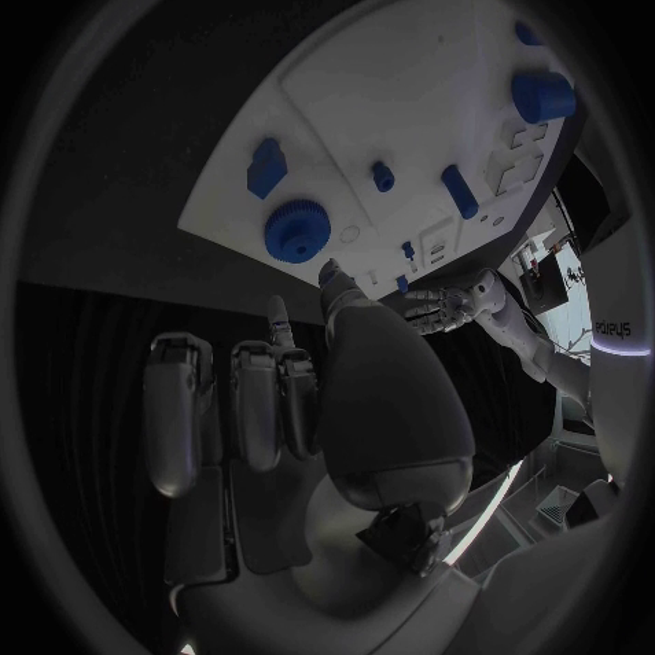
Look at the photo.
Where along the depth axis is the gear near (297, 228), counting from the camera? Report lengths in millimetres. The gear near (297, 228) sits about 140 mm away.
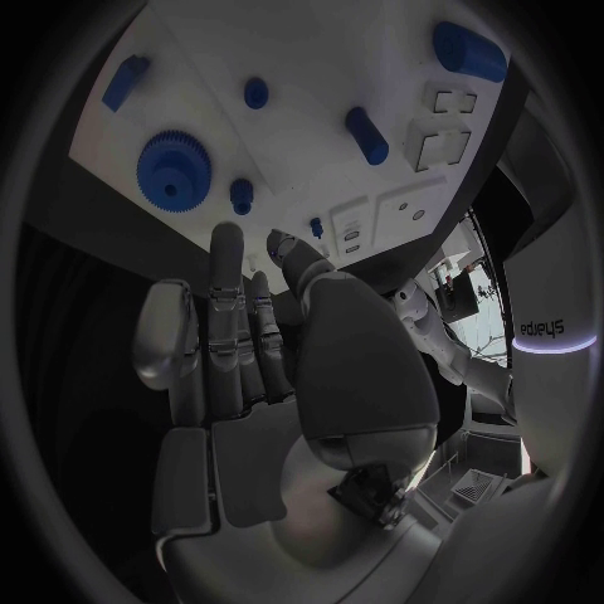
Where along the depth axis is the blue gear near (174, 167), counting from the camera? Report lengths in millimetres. The blue gear near (174, 167) sits about 84 mm away.
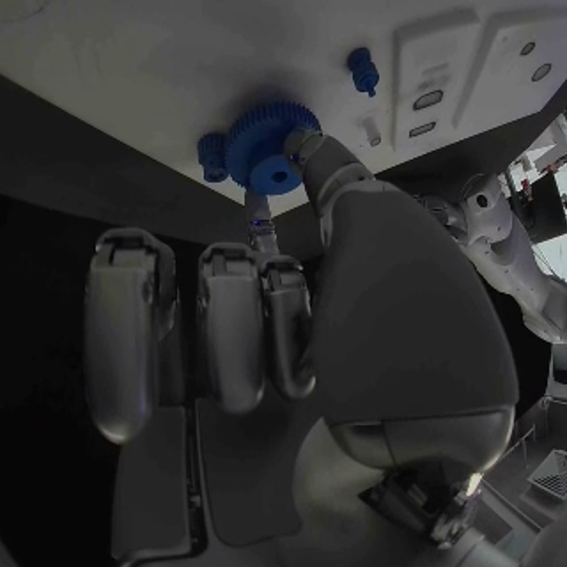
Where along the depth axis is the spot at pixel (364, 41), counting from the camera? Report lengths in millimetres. The spot at pixel (364, 41) sits about 88 mm away.
